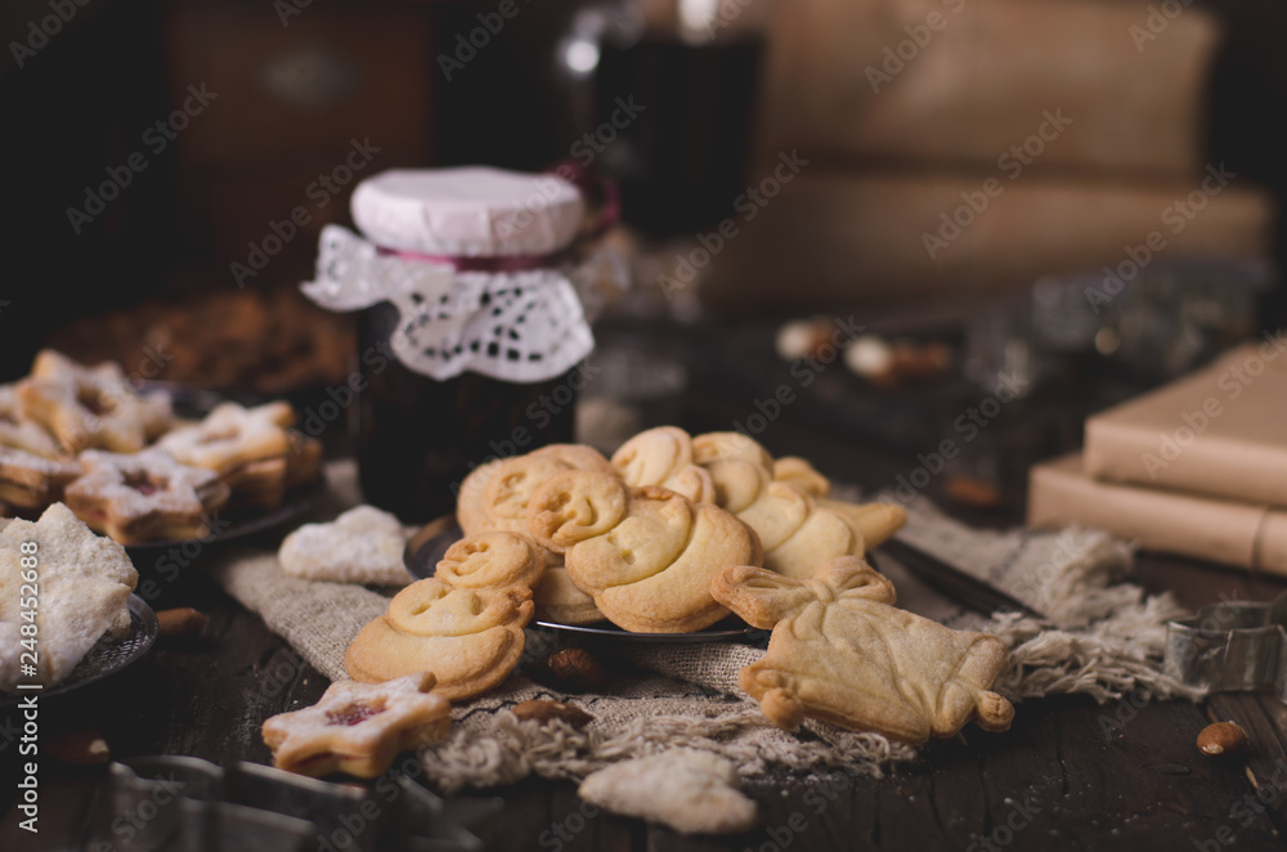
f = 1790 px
What is the true 3D distance from the snowman-shaped cookie near (638, 548) to the burlap cloth near (704, 678)? Approximately 4.3 centimeters.
What is the true 3D distance from the white jar lid near (469, 210) to the shortbread cookie near (862, 657)? Approximately 19.3 centimeters.
What is the true 3D distance from the glass jam jar near (457, 324) to the lace doily on jar near (462, 310)? Approximately 0.5 centimeters.
What is the true 3D distance from point (439, 305) to point (880, 609)? Approximately 17.8 centimeters.
What is the true 3D distance from point (963, 684) to point (667, 452)? Approximately 11.7 centimeters.
Find the depth of the snowman-shaped cookie near (638, 548). Depth: 50.7 centimeters.
What is the depth value of the burlap cloth? It's 51.6 centimeters away.
For this image, determine the depth of the white jar lid. About 56.9 centimeters.
